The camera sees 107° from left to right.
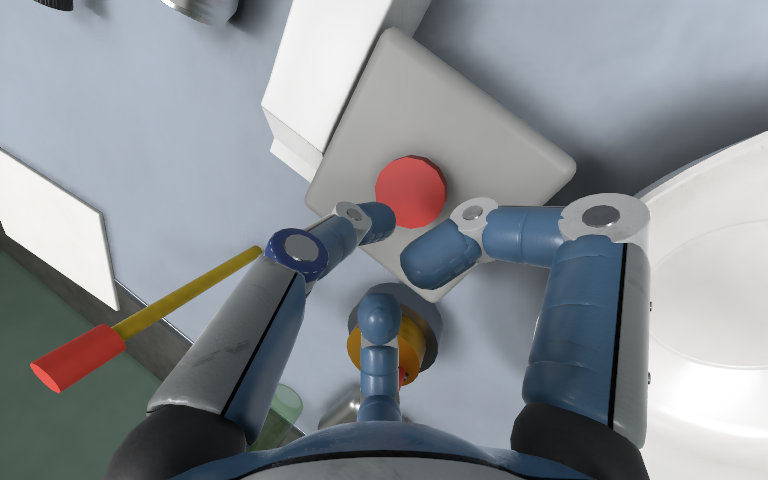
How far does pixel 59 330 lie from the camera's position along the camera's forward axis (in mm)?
2826

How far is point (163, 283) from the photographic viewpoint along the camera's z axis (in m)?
0.478

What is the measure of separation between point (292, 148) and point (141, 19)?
22.2cm

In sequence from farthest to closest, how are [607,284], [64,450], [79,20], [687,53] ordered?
[64,450] > [79,20] > [687,53] > [607,284]

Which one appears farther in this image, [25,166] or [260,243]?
[25,166]

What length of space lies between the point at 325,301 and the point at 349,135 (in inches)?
9.24

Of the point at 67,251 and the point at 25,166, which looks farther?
the point at 67,251

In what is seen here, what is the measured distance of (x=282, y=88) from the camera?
7.82 inches

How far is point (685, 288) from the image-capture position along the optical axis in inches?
8.18

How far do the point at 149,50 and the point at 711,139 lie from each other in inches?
19.03

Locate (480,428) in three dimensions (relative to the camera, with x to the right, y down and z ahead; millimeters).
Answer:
(120, 234, 352)

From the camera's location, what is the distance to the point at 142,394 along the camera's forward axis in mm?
2817

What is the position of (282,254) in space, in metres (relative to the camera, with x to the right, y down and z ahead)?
(-0.028, 0.004, 0.077)

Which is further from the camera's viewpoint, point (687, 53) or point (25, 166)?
point (25, 166)

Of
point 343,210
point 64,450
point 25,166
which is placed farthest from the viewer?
point 64,450

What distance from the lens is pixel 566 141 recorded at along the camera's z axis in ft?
0.665

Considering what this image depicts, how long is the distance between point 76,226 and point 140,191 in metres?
0.210

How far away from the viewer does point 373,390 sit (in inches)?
4.92

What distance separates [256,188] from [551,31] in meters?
0.298

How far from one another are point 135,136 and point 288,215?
0.231m

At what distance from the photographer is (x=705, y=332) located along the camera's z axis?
0.215 metres

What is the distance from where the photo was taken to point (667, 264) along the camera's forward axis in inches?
8.09

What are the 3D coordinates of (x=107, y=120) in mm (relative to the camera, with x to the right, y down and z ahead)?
(-353, -153, 363)
